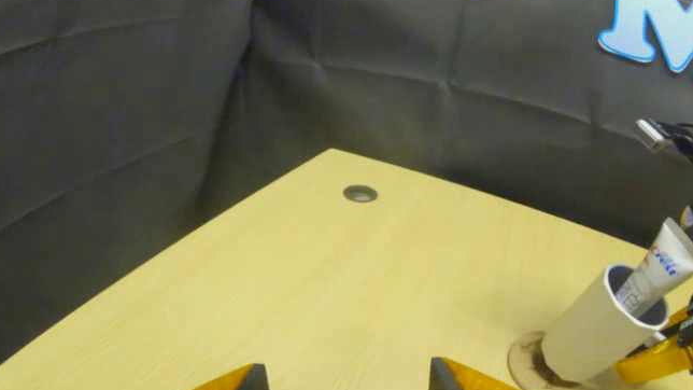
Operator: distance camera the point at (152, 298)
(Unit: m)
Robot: around 0.333m
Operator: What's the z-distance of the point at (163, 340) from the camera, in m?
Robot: around 0.286m
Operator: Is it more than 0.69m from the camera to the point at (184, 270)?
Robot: no
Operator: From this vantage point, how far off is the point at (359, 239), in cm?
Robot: around 47.7cm
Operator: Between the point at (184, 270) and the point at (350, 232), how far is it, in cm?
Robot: around 23.7cm
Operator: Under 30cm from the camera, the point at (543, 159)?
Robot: no
